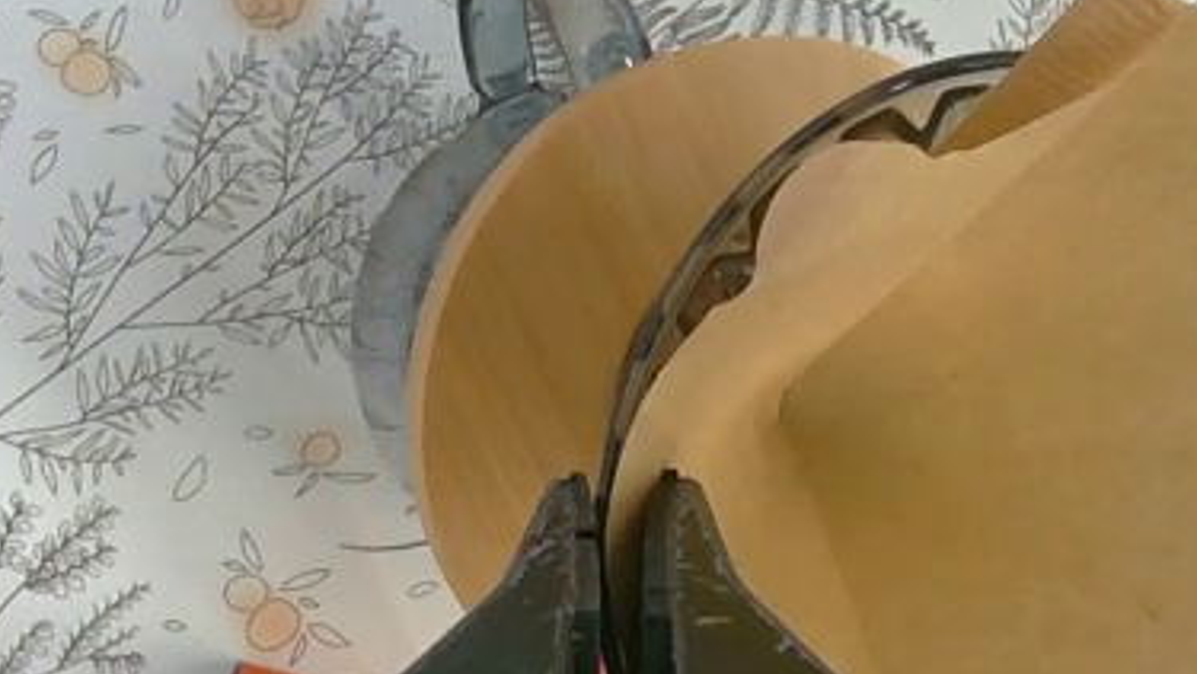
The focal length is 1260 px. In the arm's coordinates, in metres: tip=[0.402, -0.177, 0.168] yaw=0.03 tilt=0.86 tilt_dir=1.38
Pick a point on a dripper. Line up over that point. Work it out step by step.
Dripper: pixel (547, 237)
Going straight down, the gripper lands at: (563, 473)
Gap right in the image ≈ -0.003 m
Gap up in the image ≈ 0.035 m
Image right, in the arm's axes = (cos(yaw), sin(yaw)) = (cos(0.03), sin(0.03)) = (1.000, 0.030)
Image up, in the arm's axes = (-sin(yaw), cos(yaw)) = (-0.030, 1.000)
Move = gap right × image right + gap up × image up = -0.003 × (1.000, 0.030) + 0.035 × (-0.030, 1.000) = (-0.004, 0.035) m
Target = tip + move = (0.402, -0.177) + (-0.004, 0.035) = (0.398, -0.142) m
Distance to move = √((-0.004)² + 0.035²) = 0.035 m
Already lined up (within 0.02 m)? 0.035 ≥ 0.02, so no
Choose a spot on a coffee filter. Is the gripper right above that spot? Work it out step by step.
Coffee filter: pixel (1137, 413)
Going straight down, the gripper lands at: (563, 473)
Gap right in the image ≈ 0.069 m
Gap up in the image ≈ 0.011 m
Image right, in the arm's axes = (cos(yaw), sin(yaw)) = (cos(0.03), sin(0.03)) = (1.000, 0.030)
Image up, in the arm's axes = (-sin(yaw), cos(yaw)) = (-0.030, 1.000)
Move = gap right × image right + gap up × image up = 0.069 × (1.000, 0.030) + 0.011 × (-0.030, 1.000) = (0.069, 0.013) m
Target = tip + move = (0.402, -0.177) + (0.069, 0.013) = (0.471, -0.164) m
Distance to move = √(0.069² + 0.013²) = 0.070 m
Lined up (within 0.02 m)? 0.070 ≥ 0.02, so no
